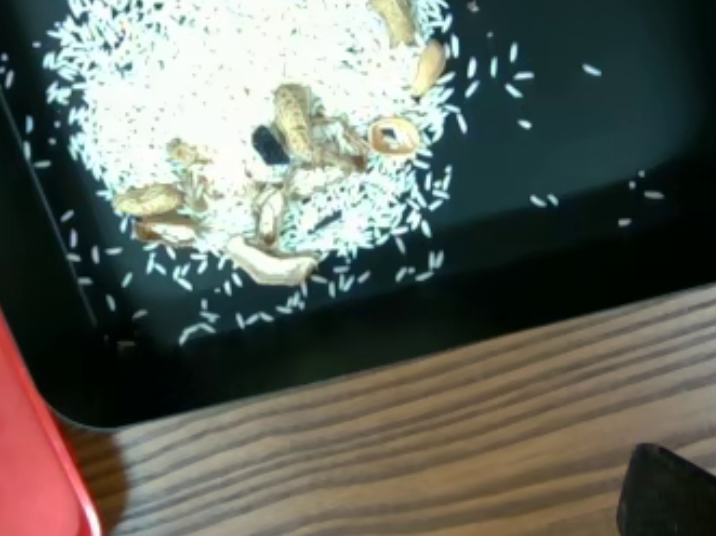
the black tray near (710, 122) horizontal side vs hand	right
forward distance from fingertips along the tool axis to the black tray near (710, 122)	16 centimeters
